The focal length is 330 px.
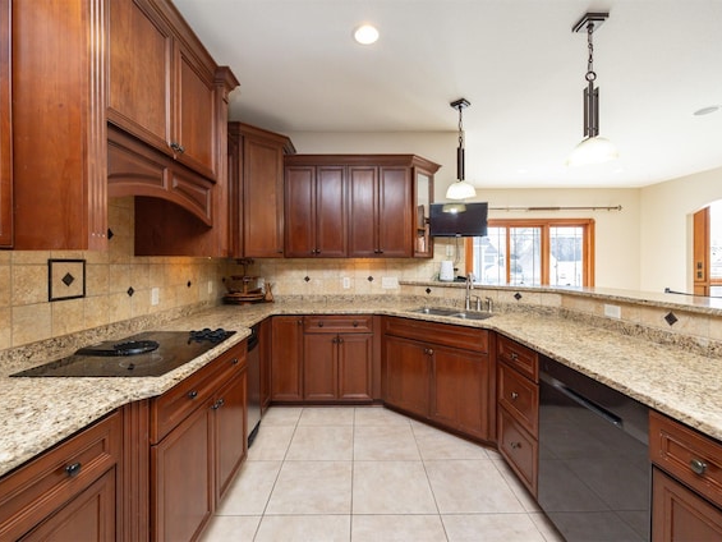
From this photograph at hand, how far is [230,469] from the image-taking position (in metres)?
1.80

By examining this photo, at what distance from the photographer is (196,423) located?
4.66 feet

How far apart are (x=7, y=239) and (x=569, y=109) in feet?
12.6

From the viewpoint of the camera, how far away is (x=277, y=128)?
3459 millimetres

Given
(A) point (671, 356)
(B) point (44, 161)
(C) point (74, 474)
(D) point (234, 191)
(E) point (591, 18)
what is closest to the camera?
(C) point (74, 474)

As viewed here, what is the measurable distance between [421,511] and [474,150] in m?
3.85

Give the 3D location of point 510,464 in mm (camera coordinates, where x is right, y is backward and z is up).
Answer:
(916, -1984, -1184)

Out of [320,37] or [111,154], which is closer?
[111,154]

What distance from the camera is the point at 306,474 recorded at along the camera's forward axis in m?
2.01

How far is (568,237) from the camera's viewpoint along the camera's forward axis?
6232 millimetres

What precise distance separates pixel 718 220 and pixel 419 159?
535cm

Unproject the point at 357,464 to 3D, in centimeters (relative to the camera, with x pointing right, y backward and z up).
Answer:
(-2, -210, -125)

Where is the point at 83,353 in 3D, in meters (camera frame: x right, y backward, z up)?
(-1.25, -1.49, -0.37)

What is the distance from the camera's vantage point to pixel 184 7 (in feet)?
5.82

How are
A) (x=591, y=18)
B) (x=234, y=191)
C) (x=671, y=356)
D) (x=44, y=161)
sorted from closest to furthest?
(x=44, y=161), (x=671, y=356), (x=591, y=18), (x=234, y=191)

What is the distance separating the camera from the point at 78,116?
3.61 ft

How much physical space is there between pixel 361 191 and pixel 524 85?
5.26 ft

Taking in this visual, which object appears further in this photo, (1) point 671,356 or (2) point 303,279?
(2) point 303,279

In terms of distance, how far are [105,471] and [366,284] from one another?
8.97ft

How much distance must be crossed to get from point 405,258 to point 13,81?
297cm

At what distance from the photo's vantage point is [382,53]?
2147 mm

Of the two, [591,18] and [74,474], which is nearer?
[74,474]

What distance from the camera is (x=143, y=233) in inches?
81.0
